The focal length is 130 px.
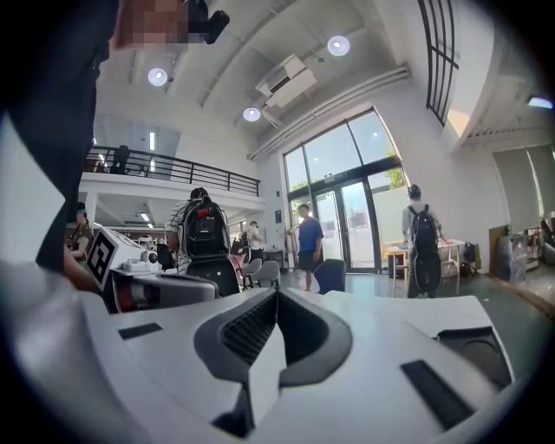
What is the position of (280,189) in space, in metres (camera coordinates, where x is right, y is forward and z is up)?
(0.045, 4.387, 1.156)

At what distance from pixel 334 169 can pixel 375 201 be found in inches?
57.68

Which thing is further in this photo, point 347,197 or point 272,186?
point 272,186

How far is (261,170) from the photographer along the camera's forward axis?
5.08m

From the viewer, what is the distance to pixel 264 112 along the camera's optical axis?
358.2 cm

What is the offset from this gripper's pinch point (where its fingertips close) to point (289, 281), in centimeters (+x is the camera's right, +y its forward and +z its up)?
(26.5, 311.4, -145.9)

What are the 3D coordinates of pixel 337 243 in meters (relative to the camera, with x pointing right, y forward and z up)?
(1.583, 3.343, -0.543)

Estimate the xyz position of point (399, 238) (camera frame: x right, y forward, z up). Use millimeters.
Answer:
(2710, 2328, -354)

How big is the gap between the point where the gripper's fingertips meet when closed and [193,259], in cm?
77.7

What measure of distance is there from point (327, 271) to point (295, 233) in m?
2.79

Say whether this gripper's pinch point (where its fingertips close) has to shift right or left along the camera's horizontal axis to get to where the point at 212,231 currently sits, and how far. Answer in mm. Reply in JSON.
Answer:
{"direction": "left", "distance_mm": 441}

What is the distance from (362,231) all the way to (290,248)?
2.11 m

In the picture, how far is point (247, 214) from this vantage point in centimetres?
548.9

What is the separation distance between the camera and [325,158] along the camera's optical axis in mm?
3650

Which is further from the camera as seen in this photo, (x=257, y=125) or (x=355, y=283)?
(x=257, y=125)

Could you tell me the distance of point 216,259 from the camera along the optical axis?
75.4cm

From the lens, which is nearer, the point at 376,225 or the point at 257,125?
the point at 376,225

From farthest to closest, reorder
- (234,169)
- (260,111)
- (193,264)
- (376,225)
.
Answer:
(234,169) > (260,111) > (376,225) > (193,264)

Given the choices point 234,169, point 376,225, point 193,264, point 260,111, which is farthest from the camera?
point 234,169

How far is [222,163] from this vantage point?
4.19 metres

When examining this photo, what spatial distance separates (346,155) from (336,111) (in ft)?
4.76

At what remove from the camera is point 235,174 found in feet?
14.39

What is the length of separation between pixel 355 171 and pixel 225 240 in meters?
3.50

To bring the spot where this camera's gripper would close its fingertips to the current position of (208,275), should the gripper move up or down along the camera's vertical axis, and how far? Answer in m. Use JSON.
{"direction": "down", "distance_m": 0.271}

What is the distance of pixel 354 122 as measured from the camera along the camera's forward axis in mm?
2968

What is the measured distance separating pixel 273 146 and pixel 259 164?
985mm

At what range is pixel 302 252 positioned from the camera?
2156 millimetres
